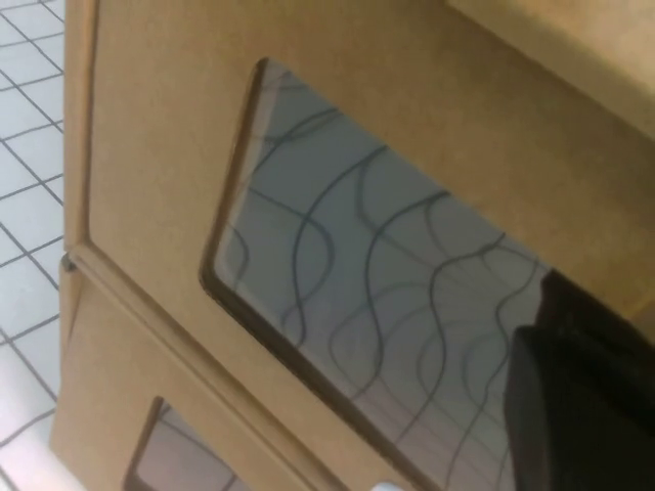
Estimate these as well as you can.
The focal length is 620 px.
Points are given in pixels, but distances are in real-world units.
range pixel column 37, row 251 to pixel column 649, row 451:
38 centimeters
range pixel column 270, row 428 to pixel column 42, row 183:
31 centimeters
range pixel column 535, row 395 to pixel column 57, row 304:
33 centimeters
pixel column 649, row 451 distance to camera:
8 centimeters
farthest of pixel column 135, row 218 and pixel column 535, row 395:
Pixel column 135, row 218
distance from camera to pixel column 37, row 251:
39 centimeters
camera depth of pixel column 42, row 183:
42 centimeters
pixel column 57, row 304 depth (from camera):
36 centimeters
